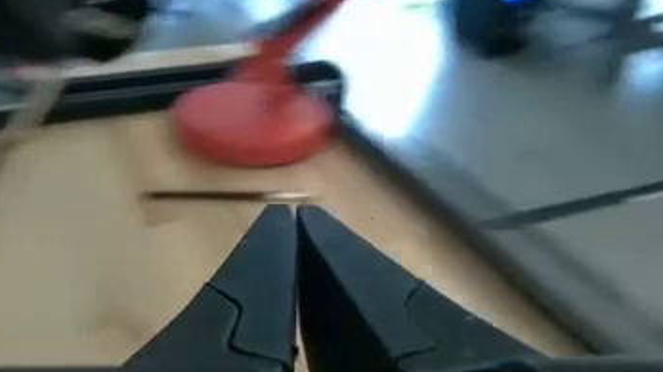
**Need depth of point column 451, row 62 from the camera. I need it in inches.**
132.9 in

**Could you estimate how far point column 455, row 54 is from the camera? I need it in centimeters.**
350.7 cm

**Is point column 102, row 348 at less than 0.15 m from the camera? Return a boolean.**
False

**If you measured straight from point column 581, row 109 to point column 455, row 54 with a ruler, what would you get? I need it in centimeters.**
80.8 cm

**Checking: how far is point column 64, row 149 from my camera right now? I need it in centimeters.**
54.3 cm

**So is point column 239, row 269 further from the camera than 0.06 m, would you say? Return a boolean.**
True

